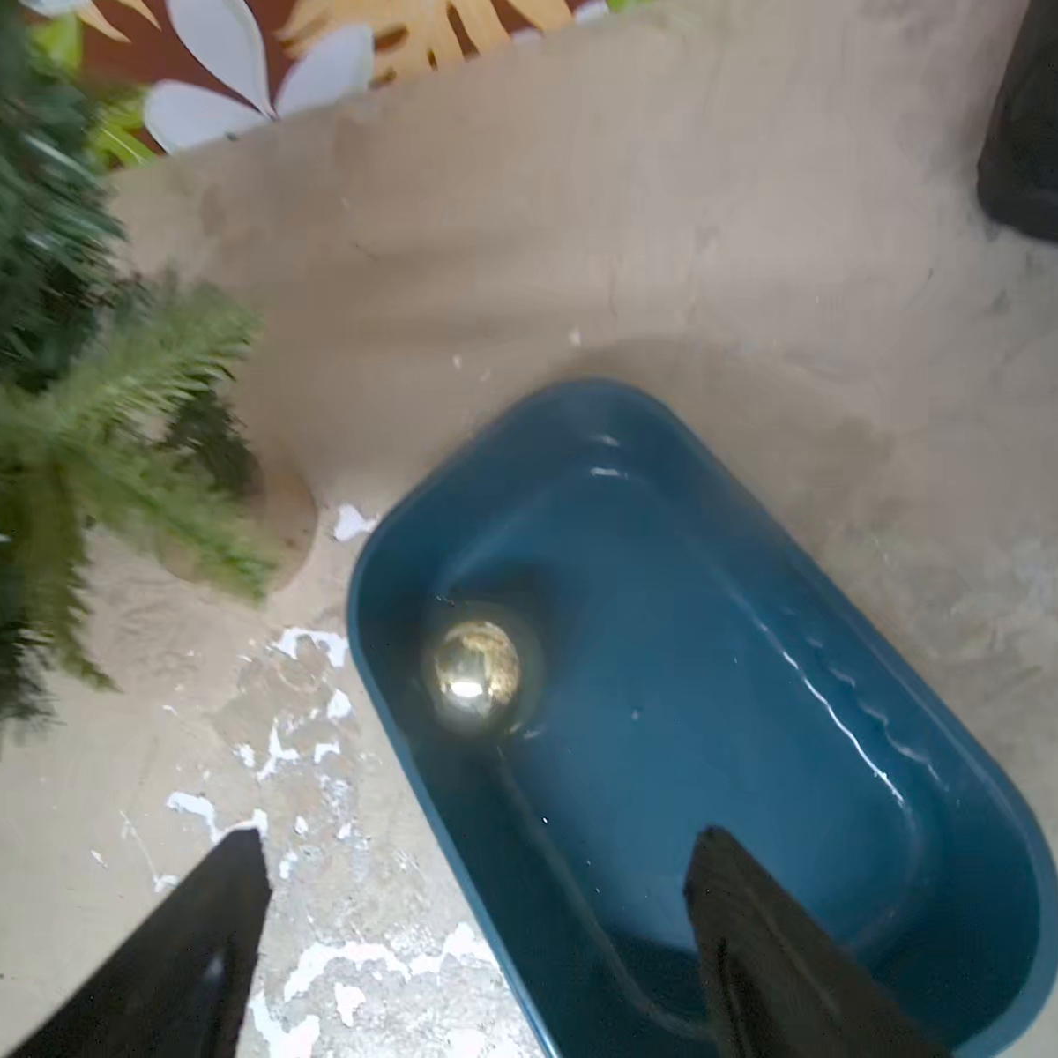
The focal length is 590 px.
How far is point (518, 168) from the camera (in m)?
0.384
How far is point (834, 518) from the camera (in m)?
0.267
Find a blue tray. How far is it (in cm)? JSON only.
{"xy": [732, 707], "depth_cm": 25.9}
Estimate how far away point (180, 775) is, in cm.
34.9
